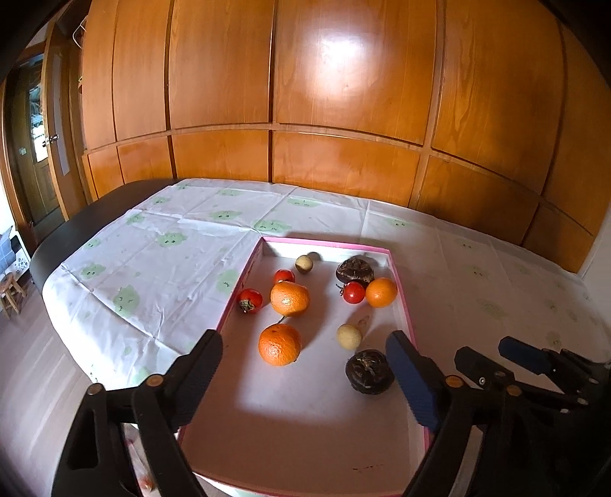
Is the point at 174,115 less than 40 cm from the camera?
no
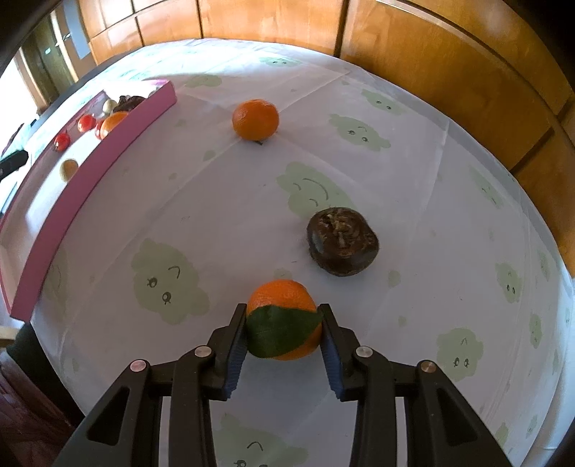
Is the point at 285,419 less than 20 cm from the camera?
yes
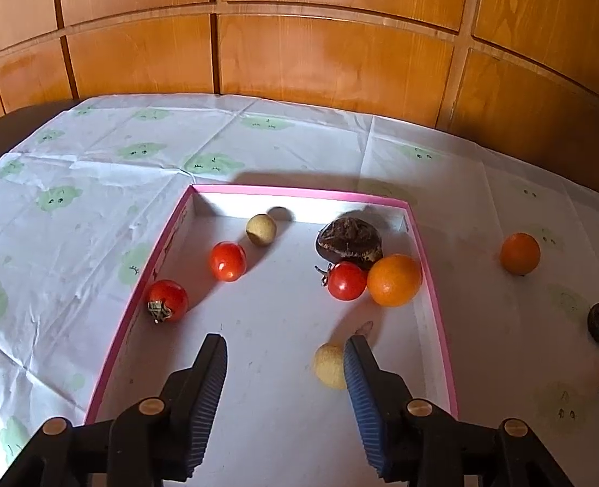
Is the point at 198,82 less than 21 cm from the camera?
no
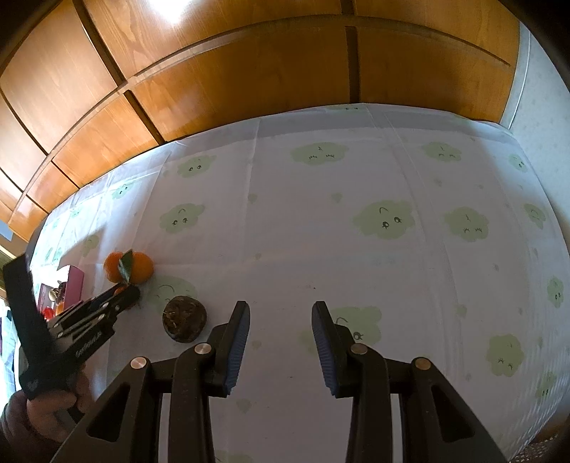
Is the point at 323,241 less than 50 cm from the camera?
yes
